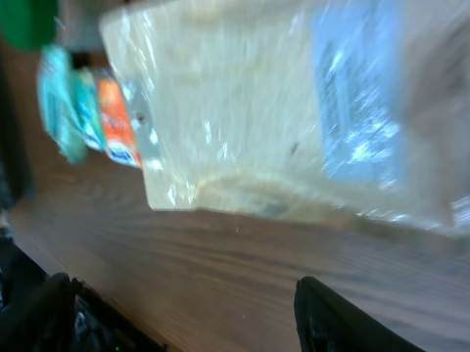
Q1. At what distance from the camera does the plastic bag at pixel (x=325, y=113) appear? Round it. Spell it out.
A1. sixteen centimetres

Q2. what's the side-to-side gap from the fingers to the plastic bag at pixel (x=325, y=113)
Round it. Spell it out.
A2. right seven centimetres

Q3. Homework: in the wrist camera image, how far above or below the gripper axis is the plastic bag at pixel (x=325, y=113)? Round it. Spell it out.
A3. up three centimetres

